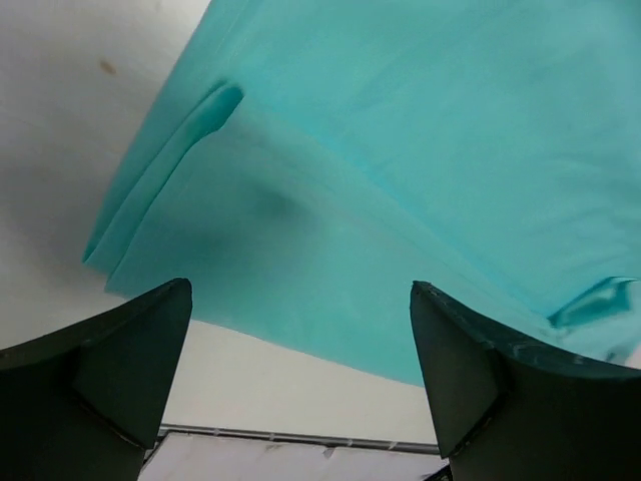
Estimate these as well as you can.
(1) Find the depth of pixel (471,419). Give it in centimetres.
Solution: About 9.1 centimetres.
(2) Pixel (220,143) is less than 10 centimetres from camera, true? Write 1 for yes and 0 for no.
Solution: 0
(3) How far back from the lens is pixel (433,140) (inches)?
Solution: About 8.4 inches.
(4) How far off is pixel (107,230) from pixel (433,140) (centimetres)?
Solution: About 17.3 centimetres.
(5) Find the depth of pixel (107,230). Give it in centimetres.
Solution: About 18.4 centimetres.
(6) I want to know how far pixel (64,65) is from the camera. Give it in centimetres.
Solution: About 14.3 centimetres.
